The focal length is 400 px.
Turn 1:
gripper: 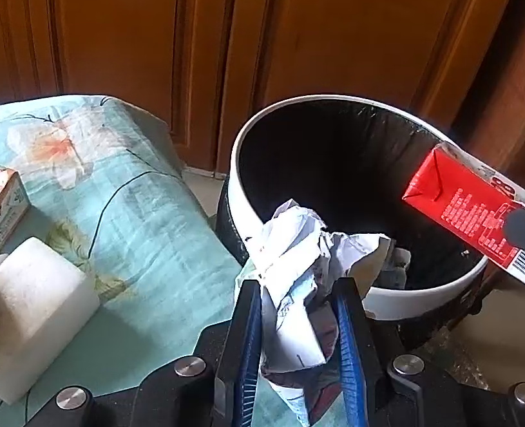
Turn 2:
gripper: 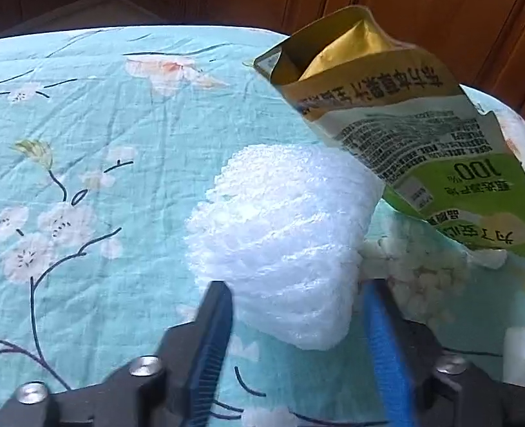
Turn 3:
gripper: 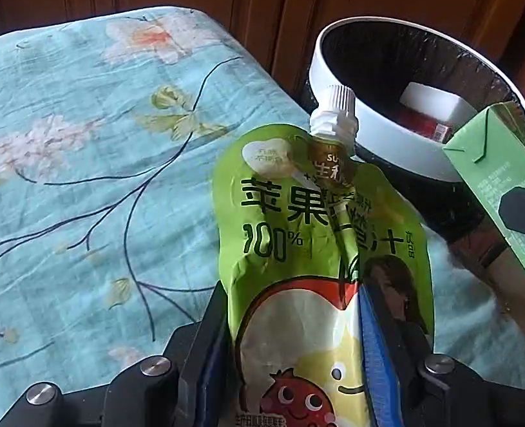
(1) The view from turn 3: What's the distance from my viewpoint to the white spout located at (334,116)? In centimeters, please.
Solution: 13.5 cm
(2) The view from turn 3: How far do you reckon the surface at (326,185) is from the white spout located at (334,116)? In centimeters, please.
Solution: 2.9 cm
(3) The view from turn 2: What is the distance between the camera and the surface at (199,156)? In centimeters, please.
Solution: 21.7 cm
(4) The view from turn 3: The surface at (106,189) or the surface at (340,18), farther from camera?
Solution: the surface at (340,18)
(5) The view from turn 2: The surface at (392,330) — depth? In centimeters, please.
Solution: 9.5 cm
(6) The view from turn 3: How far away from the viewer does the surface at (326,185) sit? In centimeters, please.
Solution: 12.3 cm
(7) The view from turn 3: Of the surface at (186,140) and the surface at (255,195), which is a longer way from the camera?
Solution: the surface at (186,140)
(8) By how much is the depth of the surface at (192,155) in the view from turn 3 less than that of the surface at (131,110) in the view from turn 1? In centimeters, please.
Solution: 10.2 cm
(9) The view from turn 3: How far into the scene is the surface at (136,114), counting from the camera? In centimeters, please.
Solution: 27.4 cm
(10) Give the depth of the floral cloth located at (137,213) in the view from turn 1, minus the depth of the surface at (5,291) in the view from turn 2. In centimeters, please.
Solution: 10.0 cm
